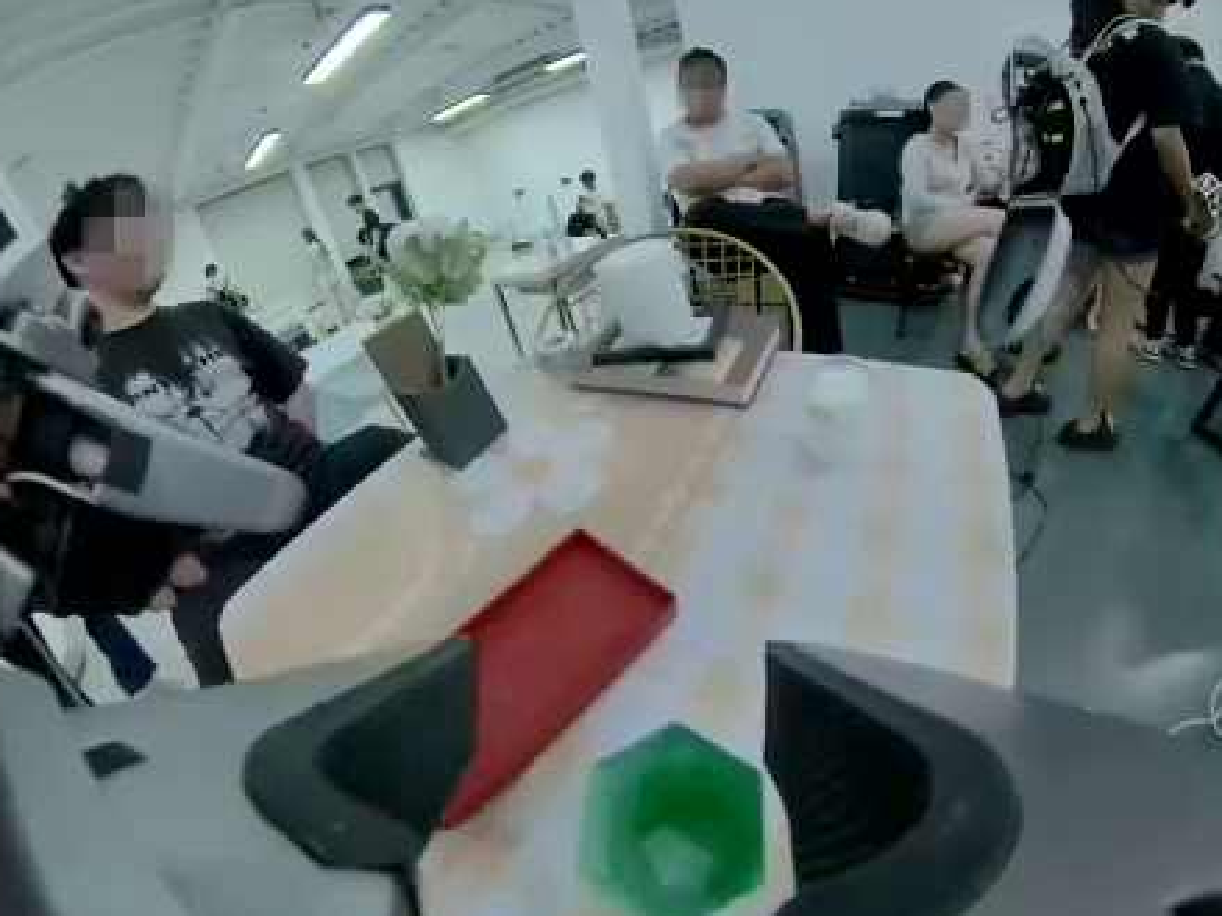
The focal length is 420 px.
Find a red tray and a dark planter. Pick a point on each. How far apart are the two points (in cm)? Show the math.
Red tray: at (552, 641), depth ≈ 25.8 cm
Dark planter: at (460, 419), depth ≈ 43.8 cm
Difference across the image ≈ 20.0 cm
Depth difference = 43.8 - 25.8 = 18.0 cm
Straight-line distance = sqrt(difference across the image^2 + depth difference^2) = sqrt(20.0^2 + 18.0^2) = 26.9 cm
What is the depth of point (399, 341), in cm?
42.2
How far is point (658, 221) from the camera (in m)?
2.380
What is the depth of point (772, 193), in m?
1.481
